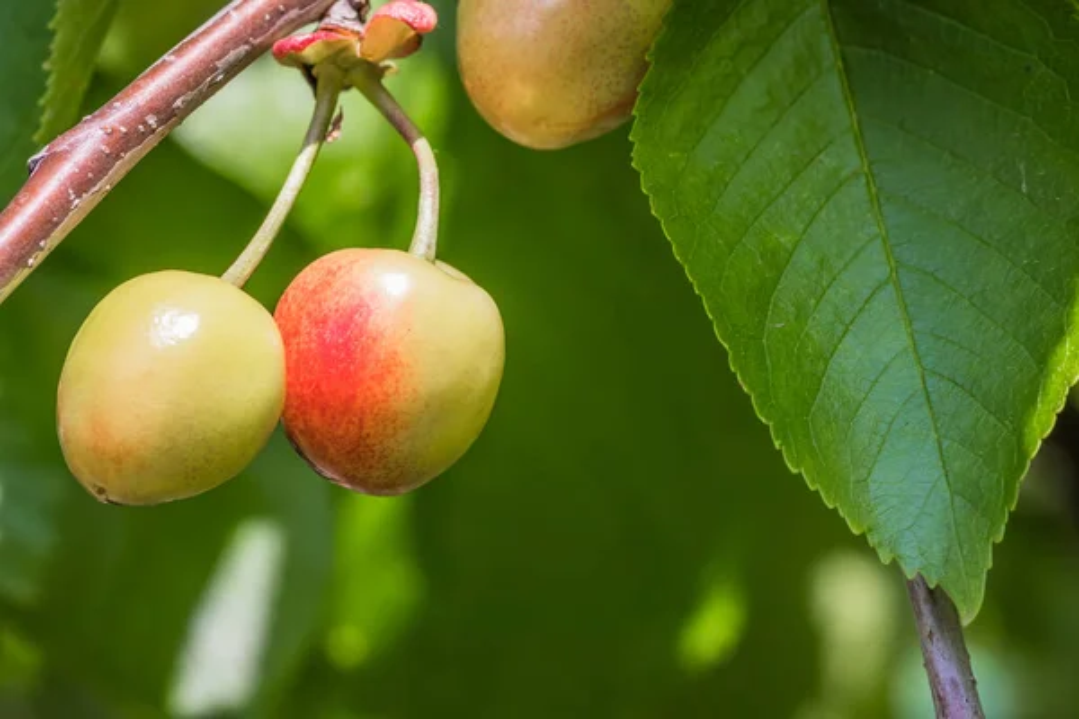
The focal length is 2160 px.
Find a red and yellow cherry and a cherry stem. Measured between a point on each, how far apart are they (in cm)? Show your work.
Red and yellow cherry: at (387, 367), depth: about 16.4 cm
Cherry stem: at (292, 180), depth: about 17.1 cm
Gap in the image plane: about 1.7 cm
Depth gap = 17.1 - 16.4 = 0.7 cm
Straight-line distance = sqrt(gap in the image plane^2 + depth gap^2) = sqrt(1.7^2 + 0.7^2) = 1.8 cm
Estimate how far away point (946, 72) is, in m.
0.183
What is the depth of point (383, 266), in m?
0.166
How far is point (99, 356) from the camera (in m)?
0.161
